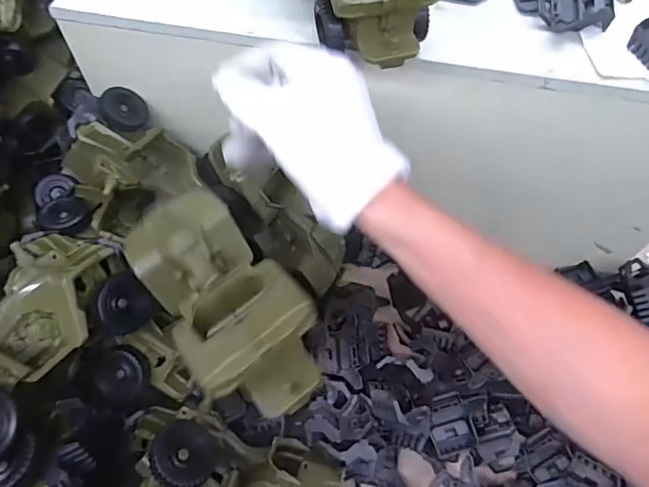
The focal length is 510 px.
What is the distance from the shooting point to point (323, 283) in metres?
0.533

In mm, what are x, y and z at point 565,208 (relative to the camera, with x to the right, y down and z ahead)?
(263, -40, 560)

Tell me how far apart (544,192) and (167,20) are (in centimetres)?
42.4

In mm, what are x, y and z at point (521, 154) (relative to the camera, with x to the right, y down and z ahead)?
(209, -96, 537)

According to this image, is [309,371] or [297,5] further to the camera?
[297,5]

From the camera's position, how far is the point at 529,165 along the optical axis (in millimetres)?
546

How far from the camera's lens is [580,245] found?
577mm

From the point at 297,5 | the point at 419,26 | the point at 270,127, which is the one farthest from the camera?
the point at 297,5

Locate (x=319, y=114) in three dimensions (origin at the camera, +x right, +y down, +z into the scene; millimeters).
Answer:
(-3, -74, 283)

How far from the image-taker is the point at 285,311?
1.012 ft

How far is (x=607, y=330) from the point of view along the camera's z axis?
0.890 feet

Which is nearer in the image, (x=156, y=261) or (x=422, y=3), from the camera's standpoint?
(x=422, y=3)

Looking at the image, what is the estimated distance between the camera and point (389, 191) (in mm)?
270

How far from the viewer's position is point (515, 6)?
0.423 m

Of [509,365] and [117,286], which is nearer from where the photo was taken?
[509,365]

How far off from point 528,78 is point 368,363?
0.980 feet

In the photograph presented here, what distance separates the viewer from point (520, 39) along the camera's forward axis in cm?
41.0

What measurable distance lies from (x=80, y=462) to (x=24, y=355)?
0.082 metres

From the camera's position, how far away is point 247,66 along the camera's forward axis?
0.299m

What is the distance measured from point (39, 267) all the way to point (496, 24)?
0.407 m

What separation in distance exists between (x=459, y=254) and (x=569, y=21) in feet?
0.861

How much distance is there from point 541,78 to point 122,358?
405mm

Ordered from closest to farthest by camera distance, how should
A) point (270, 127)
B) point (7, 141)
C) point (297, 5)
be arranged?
point (270, 127), point (297, 5), point (7, 141)
